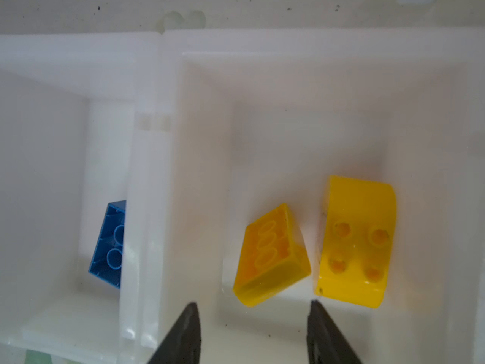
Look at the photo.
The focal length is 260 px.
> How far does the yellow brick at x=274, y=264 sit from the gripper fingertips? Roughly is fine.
4 centimetres
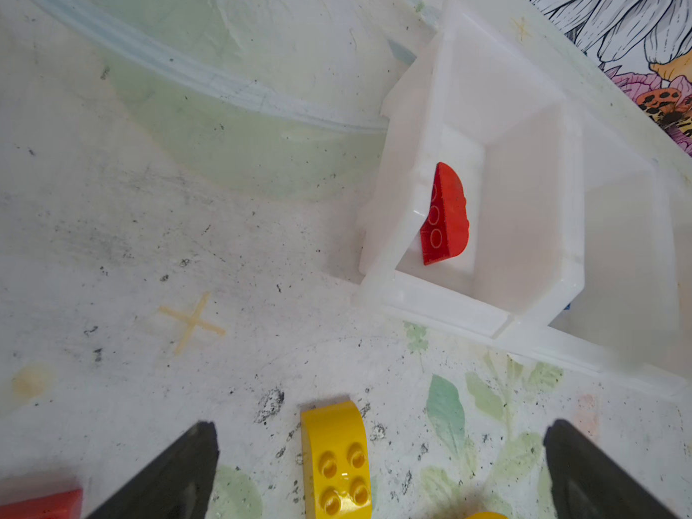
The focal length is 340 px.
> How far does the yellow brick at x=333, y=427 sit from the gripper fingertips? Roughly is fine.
10 centimetres
